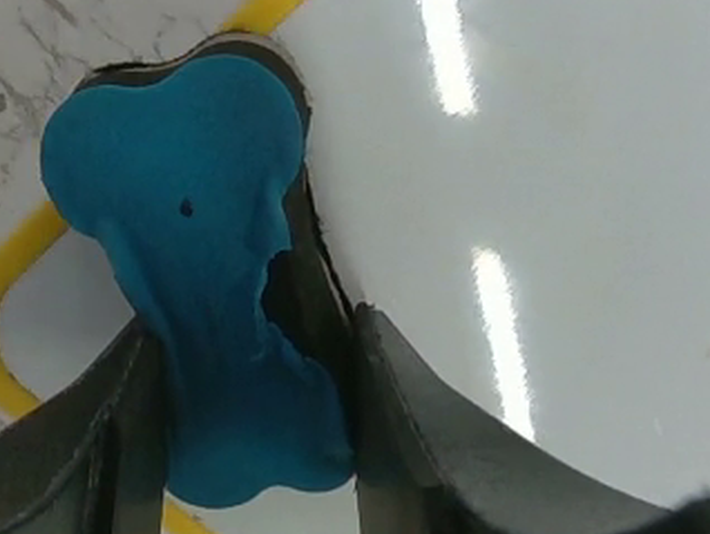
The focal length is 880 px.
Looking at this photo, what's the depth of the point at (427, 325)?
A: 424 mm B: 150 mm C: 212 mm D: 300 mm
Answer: B: 150 mm
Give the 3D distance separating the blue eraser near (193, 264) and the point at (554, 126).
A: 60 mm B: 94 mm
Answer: A: 60 mm
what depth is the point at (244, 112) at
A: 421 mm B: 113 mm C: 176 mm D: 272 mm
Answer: B: 113 mm
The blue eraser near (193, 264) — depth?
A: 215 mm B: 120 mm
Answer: B: 120 mm
